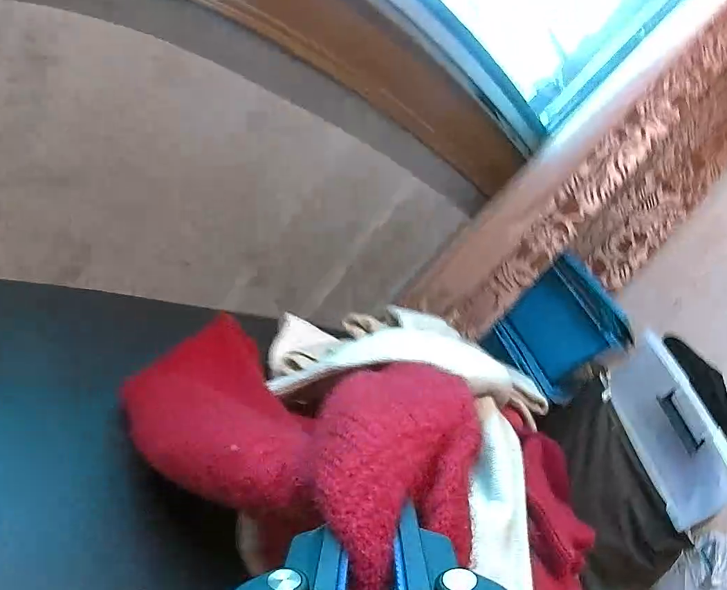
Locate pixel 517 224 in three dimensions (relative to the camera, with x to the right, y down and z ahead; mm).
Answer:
(274, -136, 734)

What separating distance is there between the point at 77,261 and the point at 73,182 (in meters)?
0.126

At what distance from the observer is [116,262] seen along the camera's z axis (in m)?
0.571

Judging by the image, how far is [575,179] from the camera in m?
0.701

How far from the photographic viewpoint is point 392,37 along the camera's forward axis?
0.555 metres

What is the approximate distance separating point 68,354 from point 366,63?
534mm

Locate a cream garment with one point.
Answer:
(501, 488)

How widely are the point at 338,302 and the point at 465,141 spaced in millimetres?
406

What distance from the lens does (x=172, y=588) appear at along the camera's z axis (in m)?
0.221

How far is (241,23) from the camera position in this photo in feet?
1.476

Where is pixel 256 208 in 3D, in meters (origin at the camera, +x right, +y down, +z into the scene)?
(-0.164, -0.138, 0.645)

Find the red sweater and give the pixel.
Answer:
[380, 447]

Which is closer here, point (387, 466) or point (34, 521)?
point (387, 466)

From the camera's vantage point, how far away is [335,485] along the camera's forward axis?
0.095 m

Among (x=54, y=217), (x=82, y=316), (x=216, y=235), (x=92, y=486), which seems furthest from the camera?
(x=216, y=235)

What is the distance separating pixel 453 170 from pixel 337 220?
245 millimetres

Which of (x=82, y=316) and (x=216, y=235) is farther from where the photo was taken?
(x=216, y=235)

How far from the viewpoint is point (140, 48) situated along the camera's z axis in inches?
16.03

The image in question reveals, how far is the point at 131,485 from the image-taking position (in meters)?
0.267
